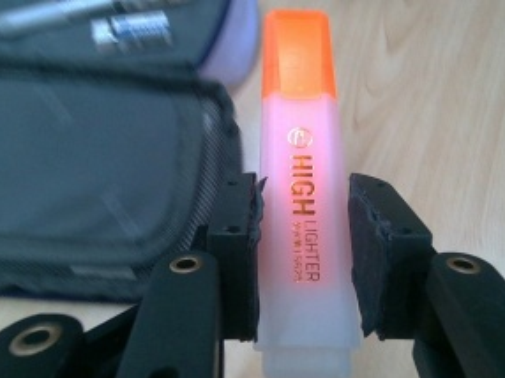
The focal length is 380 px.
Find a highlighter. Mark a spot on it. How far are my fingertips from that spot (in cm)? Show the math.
Where the fingertips would meet: pixel (313, 234), depth ≈ 11.2 cm
Highlighter: pixel (308, 322), depth ≈ 8.8 cm
Ahead = object depth - fingertip depth = 8.8 - 11.2 = -2.4 cm
Right of the fingertips ≈ -0.4 cm
Down from the fingertips ≈ 1.9 cm
Distance = √(ahead² + right² + down²) = √((-2.4)² + (-0.4)² + 1.9²) = 3.1 cm
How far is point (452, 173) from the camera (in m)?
0.200
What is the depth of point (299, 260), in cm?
9.2
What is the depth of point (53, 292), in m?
0.157
